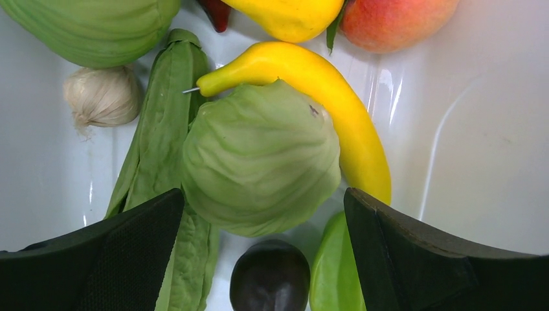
**Question:** How long would a straight line from point (432, 23) to point (50, 262) be in m?
**Answer:** They're about 0.197 m apart.

**Question:** Which sits closer to the camera, point (50, 262) or point (432, 23), in this frame?
**Answer:** Should be point (50, 262).

**Question:** What's the straight distance from point (209, 239) over to point (283, 96) in m?
**Answer:** Just about 0.130 m.

